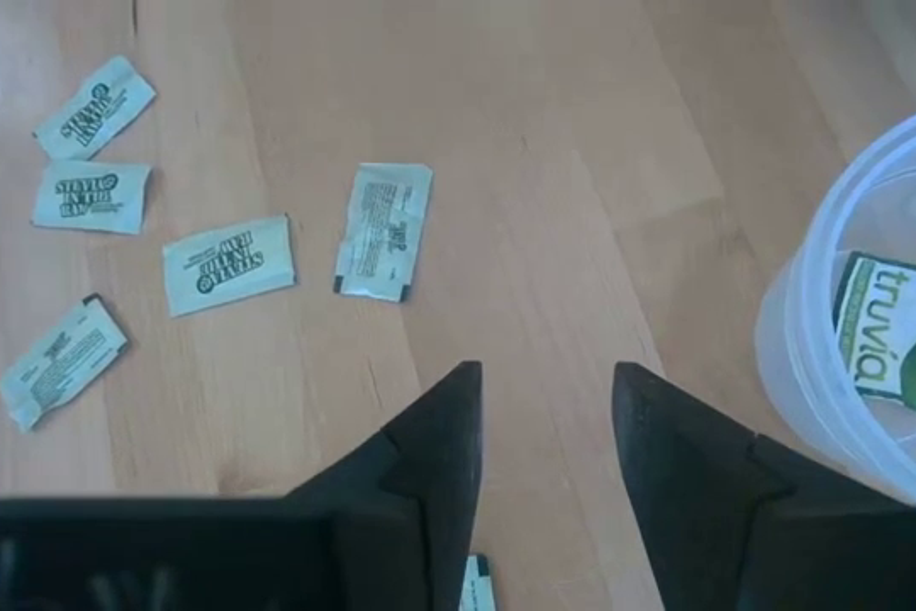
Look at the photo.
Question: Which of the white sachet located at <89, 192> or the Truvia sachet located at <899, 306> has the larger y coordinate if y increases upward in the image?
(1) the Truvia sachet
(2) the white sachet
Answer: (2)

Question: Measuring distance in pixels from the image's bottom edge, which of the white sachet located at <89, 192> or the Truvia sachet located at <899, 306> is closer?
(1) the white sachet
(2) the Truvia sachet
Answer: (2)

Question: During a left-to-right gripper sweep in the camera's view, is the Truvia sachet located at <899, 306> reached before or after the gripper's present spot?
(1) before
(2) after
Answer: (2)

Question: In the camera image, which way should you move to go from the white sachet located at <89, 192> toward the Truvia sachet located at <899, 306>, left or right?
(1) left
(2) right
Answer: (2)

